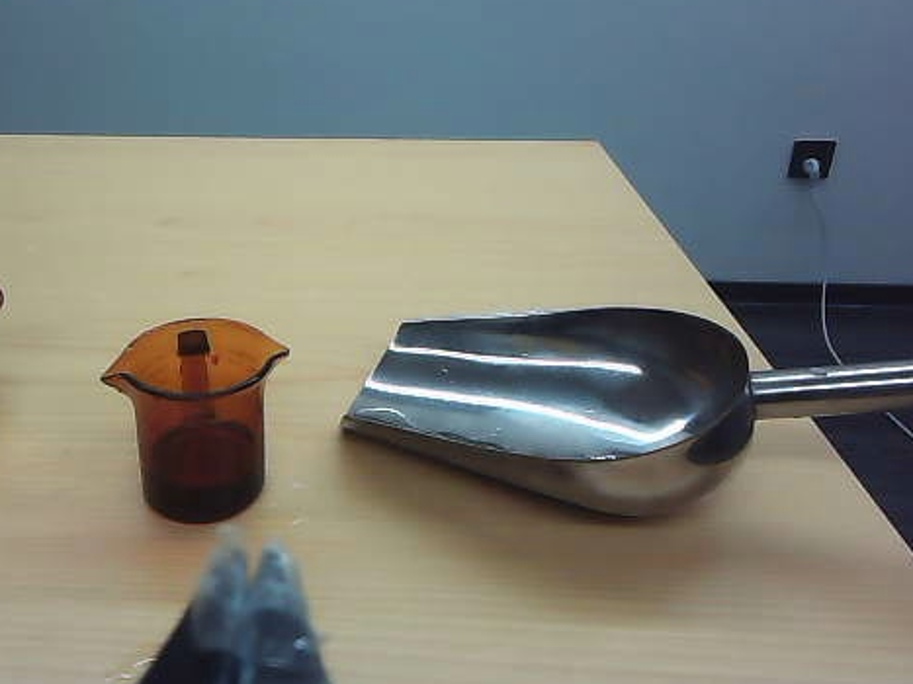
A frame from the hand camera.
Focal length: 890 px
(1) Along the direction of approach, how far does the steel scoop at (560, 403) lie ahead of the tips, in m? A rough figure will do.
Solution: About 0.23 metres.
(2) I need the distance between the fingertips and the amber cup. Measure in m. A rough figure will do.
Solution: About 0.24 metres.
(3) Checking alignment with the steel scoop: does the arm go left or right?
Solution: Right.
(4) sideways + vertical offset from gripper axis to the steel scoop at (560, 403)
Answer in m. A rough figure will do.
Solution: Right 0.10 metres and down 0.19 metres.
